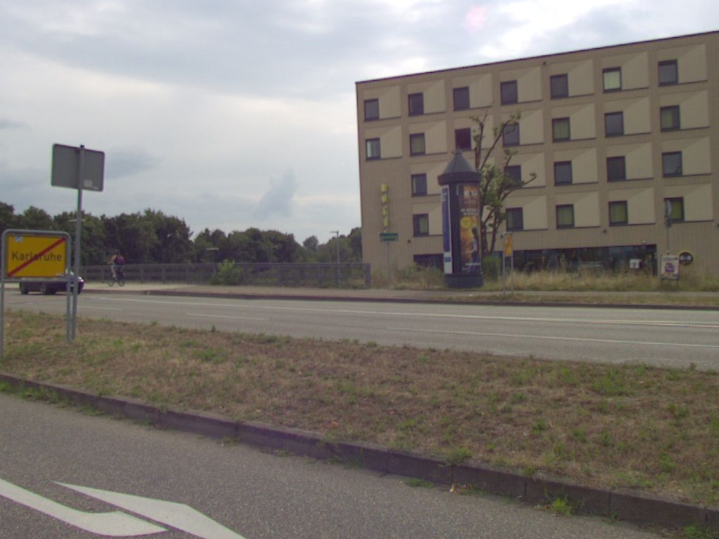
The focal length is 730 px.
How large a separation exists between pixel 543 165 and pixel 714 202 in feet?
32.7

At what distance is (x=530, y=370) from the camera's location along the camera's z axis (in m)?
7.19

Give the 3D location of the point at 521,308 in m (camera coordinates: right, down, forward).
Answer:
(4.46, 1.06, 21.02)

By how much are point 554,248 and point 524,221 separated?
2558 millimetres

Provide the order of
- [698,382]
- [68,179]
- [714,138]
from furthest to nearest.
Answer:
[714,138] > [68,179] > [698,382]

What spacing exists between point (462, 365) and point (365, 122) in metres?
46.0

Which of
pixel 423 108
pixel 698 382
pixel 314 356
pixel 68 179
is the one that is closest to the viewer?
pixel 698 382

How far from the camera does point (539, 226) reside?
4888 centimetres

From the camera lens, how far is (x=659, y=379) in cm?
661

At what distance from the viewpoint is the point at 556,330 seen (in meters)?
13.4

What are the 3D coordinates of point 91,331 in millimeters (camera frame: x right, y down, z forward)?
(-4372, 984, 11474)

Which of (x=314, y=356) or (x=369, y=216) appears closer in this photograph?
(x=314, y=356)

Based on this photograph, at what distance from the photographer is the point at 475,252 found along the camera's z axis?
28634mm

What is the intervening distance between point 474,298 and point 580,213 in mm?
27655

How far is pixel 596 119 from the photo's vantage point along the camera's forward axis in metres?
47.8

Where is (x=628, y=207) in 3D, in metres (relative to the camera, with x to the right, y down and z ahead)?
(16.61, -3.80, 47.42)

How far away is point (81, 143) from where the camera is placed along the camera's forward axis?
33.4ft

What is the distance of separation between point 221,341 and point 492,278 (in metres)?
24.4

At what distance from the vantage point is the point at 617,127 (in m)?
47.9

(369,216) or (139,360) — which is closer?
(139,360)

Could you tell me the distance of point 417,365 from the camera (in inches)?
304

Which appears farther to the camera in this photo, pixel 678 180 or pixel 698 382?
pixel 678 180

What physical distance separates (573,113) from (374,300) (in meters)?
29.4
